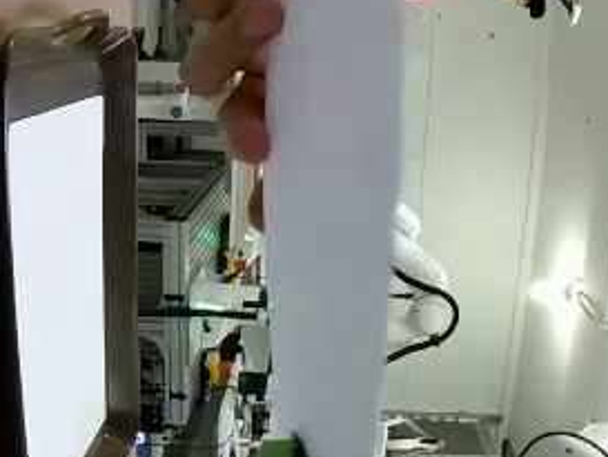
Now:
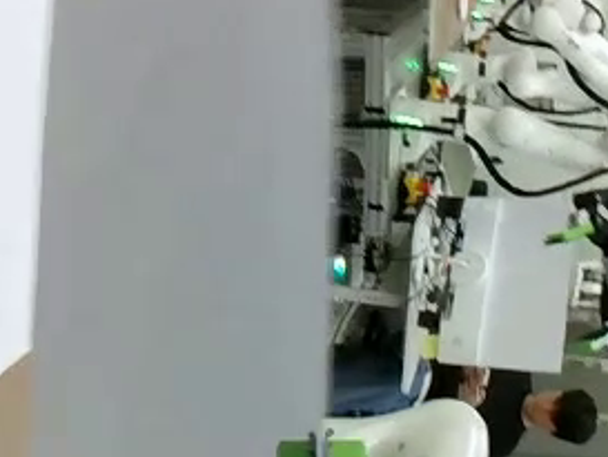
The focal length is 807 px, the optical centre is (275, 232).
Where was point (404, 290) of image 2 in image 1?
out of view
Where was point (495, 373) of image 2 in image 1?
out of view
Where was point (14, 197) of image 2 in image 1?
out of view
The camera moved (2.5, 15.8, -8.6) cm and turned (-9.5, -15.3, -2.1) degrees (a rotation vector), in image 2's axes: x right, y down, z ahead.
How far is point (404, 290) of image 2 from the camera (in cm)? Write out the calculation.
Same point in image 1: out of view, so can't triangulate
Depth by eye ≈ 252.9 cm
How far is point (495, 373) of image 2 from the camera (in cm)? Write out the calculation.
Same point in image 1: out of view, so can't triangulate
Depth by eye ≈ 284.3 cm
